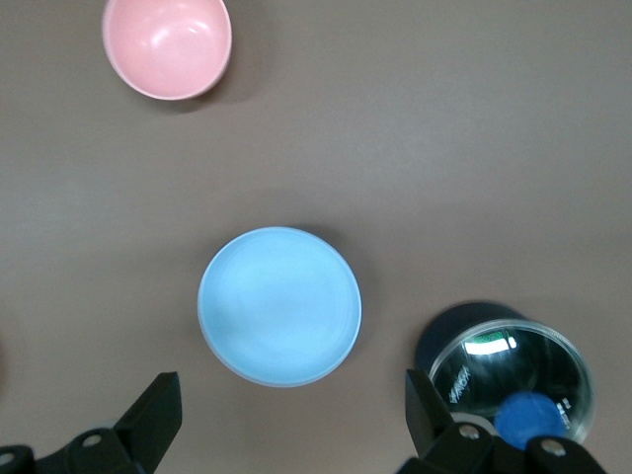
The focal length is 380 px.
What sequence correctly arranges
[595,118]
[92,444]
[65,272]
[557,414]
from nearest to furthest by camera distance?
[92,444] → [557,414] → [595,118] → [65,272]

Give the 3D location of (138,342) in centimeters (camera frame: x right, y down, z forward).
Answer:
(-24.1, 13.9, 50.9)

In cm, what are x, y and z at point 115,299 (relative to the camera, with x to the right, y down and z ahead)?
(-27.0, 8.1, 50.3)

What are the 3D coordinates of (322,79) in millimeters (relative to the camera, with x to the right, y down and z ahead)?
(5, -188, 451)

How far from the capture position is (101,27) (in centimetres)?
45.9

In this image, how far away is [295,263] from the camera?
18.84 inches

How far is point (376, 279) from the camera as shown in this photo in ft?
1.57

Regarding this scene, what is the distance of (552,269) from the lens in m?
0.46

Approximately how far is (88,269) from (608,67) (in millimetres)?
679

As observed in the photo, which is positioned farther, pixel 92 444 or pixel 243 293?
pixel 243 293

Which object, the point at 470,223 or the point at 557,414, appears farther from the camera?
the point at 470,223

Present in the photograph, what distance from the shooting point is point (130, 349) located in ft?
1.68

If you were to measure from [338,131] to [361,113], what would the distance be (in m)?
0.04

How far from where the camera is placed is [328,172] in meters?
0.47

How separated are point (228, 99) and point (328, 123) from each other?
12.5 cm

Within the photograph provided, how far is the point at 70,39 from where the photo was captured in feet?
1.52

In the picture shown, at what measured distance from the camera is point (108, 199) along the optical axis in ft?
1.59

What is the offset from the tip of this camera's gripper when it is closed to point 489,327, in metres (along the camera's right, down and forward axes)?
(0.188, 0.032, 0.231)

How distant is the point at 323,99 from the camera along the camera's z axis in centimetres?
45.4

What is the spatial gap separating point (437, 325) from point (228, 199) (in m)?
0.30

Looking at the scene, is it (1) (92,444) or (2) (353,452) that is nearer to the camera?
(1) (92,444)

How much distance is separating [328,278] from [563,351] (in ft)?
0.86

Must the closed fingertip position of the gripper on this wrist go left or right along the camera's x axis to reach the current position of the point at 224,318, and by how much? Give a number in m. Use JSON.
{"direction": "left", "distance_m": 0.109}

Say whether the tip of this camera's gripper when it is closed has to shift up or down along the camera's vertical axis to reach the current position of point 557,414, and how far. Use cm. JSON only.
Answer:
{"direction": "down", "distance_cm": 10.4}

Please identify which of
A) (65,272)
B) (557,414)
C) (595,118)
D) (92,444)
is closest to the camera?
(92,444)

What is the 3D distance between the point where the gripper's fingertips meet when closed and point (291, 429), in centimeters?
40.1

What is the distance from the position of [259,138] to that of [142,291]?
0.25 meters
